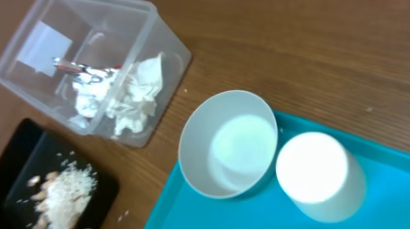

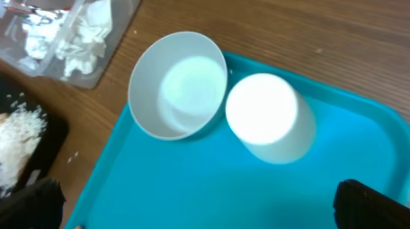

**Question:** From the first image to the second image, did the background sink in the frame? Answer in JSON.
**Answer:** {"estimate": "no"}

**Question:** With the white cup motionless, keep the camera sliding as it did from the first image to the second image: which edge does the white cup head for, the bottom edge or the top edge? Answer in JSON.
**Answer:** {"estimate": "the top edge"}

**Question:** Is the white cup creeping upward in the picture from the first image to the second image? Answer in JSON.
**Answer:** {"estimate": "yes"}

